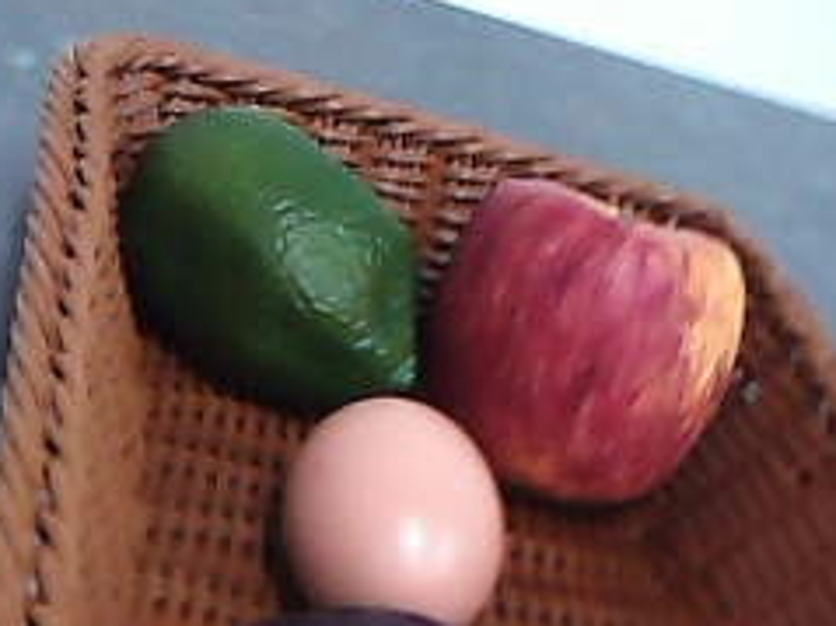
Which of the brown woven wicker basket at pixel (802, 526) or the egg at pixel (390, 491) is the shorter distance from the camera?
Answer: The egg
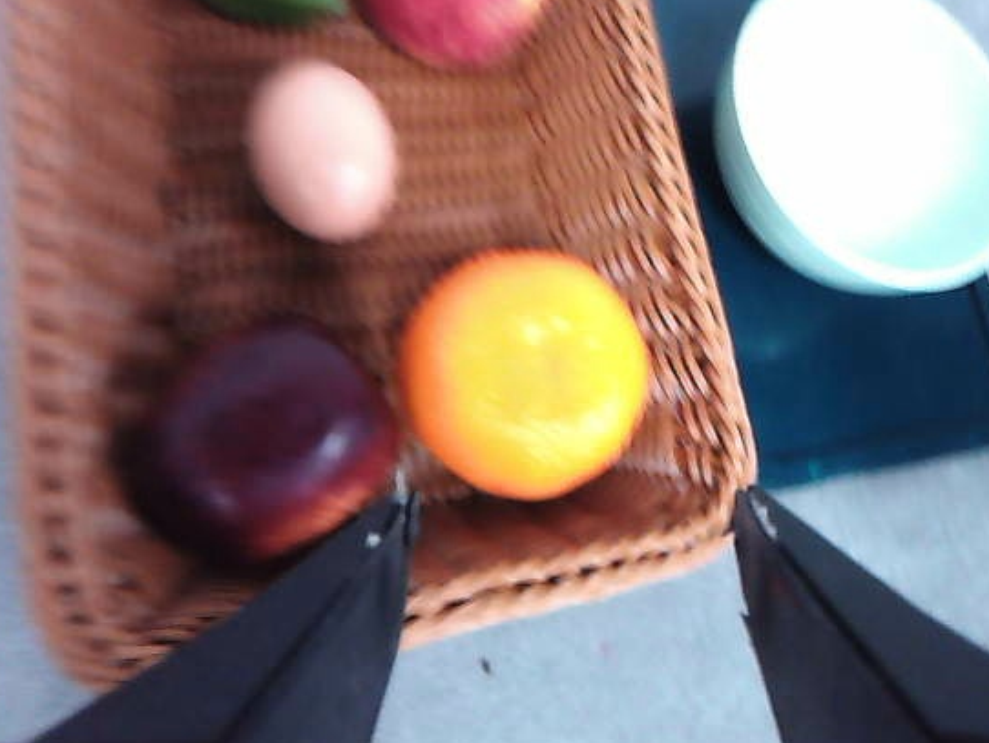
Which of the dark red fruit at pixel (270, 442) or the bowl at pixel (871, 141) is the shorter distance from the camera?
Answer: The dark red fruit
